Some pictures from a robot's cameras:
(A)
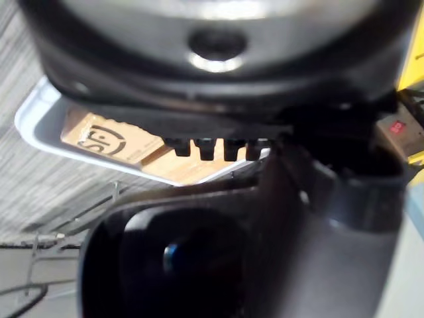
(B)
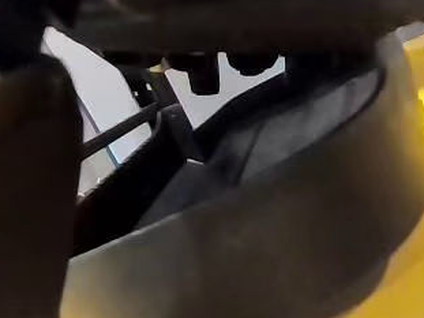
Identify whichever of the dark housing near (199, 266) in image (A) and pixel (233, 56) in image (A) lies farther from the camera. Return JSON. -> {"result": "dark housing near (199, 266) in image (A)"}
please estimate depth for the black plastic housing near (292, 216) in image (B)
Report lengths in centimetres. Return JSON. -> {"result_cm": 12.0}
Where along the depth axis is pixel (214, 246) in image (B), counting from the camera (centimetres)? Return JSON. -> {"result_cm": 11.9}
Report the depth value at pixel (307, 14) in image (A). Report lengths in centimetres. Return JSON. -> {"result_cm": 3.8}
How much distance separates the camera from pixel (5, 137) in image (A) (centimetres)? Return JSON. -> {"result_cm": 106.6}
